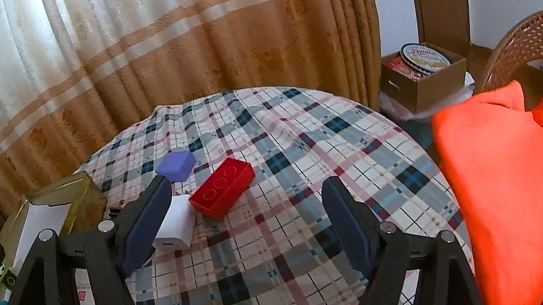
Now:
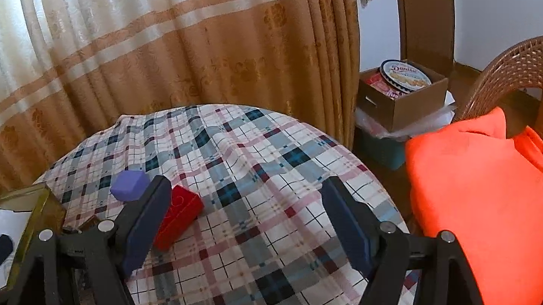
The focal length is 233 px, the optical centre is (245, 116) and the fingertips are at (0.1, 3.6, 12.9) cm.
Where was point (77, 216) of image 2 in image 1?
[120, 202]
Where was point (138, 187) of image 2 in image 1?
[185, 166]
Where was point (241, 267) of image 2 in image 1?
[299, 225]
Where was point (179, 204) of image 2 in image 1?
[231, 174]
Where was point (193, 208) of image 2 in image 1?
[245, 177]
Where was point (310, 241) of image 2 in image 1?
[361, 193]
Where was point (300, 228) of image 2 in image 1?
[350, 183]
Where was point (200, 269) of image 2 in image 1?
[257, 233]
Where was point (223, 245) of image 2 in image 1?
[278, 208]
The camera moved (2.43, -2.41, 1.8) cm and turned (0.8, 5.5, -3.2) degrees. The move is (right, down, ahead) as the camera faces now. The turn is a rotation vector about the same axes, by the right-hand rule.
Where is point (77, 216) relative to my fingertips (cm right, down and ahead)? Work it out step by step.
Same point in image 1: (120, 202)
Lens distortion: too large to triangulate
Depth ≈ 22.8 cm
Right of the camera ≈ -22.4 cm
Down from the camera ≈ 13.4 cm
From the fingertips = (right, down, depth) - fingertips = (-22.4, 13.4, 22.8) - (0.1, 3.6, 12.9) = (-22.5, 9.8, 9.9) cm
Would the fingertips close on that exact spot? no
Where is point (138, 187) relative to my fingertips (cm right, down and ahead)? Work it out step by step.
Same point in image 1: (185, 166)
Lens distortion: too large to triangulate
Depth ≈ 24.3 cm
Right of the camera ≈ -12.5 cm
Down from the camera ≈ 8.2 cm
From the fingertips = (right, down, depth) - fingertips = (-12.5, 8.2, 24.3) - (0.1, 3.6, 12.9) = (-12.6, 4.6, 11.4) cm
Would the fingertips close on that exact spot? no
